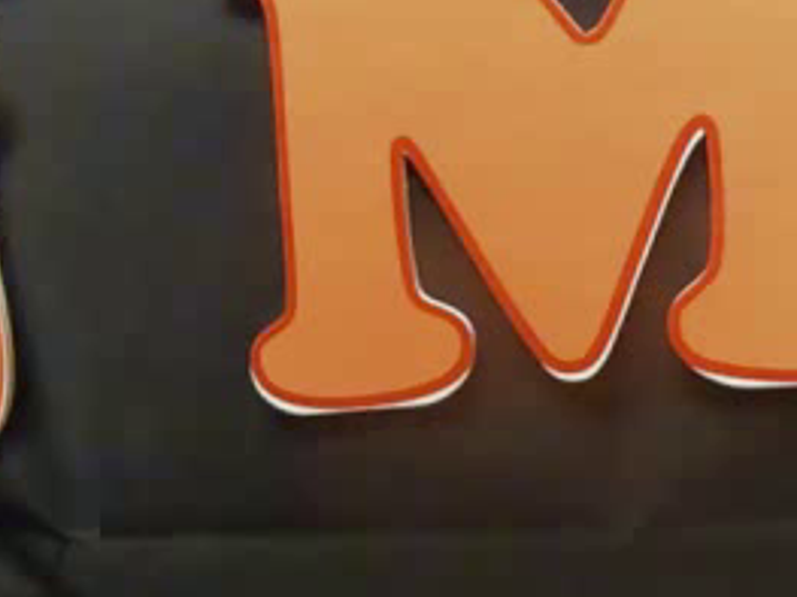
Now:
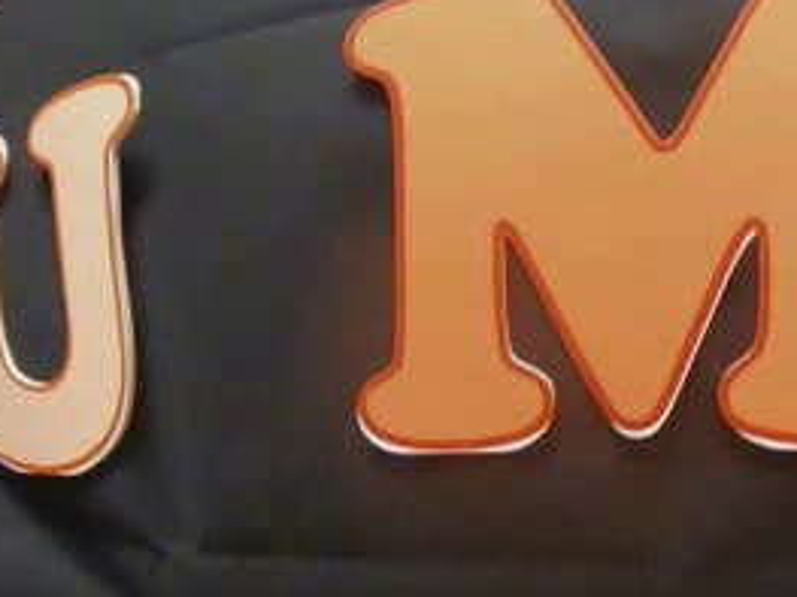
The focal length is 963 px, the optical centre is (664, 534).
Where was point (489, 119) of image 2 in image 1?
[377, 22]
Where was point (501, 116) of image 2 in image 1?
[392, 18]
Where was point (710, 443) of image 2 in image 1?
[663, 384]
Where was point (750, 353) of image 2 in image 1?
[703, 275]
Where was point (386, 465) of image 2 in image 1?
[291, 427]
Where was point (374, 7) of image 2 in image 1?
out of view
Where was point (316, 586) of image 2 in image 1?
[234, 566]
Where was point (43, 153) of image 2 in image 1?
out of view
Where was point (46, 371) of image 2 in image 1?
out of view
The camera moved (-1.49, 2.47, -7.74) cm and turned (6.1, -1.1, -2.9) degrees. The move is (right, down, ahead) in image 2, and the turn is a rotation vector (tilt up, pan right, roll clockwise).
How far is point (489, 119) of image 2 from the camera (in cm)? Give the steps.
Same point in image 1: (377, 22)
Lens distortion: too large to triangulate
Depth ≈ 48.8 cm
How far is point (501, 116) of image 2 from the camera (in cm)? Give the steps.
Same point in image 1: (392, 18)
Lens distortion: too large to triangulate
Depth ≈ 48.6 cm
